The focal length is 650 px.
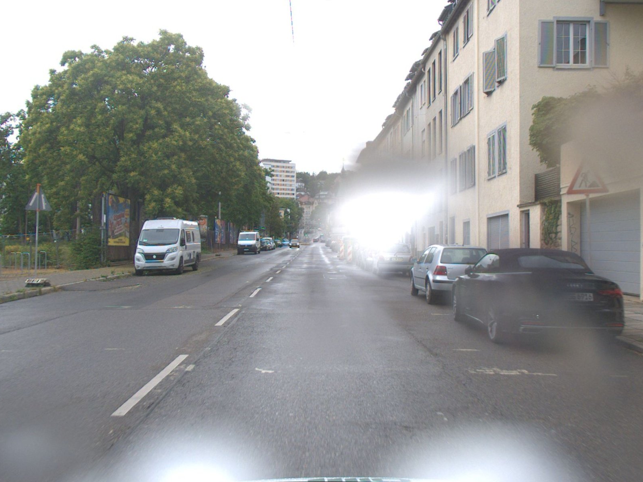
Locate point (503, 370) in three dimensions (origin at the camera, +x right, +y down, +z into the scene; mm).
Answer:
(2166, 1471, 7723)

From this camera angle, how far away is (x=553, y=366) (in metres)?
8.10

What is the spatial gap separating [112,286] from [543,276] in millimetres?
15324

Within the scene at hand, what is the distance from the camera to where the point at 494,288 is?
9297mm

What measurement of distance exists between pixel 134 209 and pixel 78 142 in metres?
5.82

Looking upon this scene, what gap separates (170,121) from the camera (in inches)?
1397

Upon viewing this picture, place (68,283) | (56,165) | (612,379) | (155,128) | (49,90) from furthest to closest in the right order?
(155,128) > (56,165) > (49,90) > (68,283) > (612,379)

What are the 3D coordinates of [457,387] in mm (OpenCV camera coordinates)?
(1449, 1483, 6899)

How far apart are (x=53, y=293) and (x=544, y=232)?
1568 centimetres

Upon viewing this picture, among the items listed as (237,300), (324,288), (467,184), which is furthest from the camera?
(467,184)

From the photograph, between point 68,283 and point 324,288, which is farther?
point 68,283

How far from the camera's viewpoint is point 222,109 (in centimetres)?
3507

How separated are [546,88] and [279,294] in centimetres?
1313

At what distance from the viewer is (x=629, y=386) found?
697 cm

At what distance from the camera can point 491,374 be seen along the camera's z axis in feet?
24.4

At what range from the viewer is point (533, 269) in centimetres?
937

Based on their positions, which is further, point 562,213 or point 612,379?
point 562,213

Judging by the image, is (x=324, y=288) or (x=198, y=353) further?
(x=324, y=288)

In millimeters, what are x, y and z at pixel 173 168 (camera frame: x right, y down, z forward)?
(-7629, -3593, 33504)

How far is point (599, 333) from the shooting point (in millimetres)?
8357

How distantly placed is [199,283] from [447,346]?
14.4 meters

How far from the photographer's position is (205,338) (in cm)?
994

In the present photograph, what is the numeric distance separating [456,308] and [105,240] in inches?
980
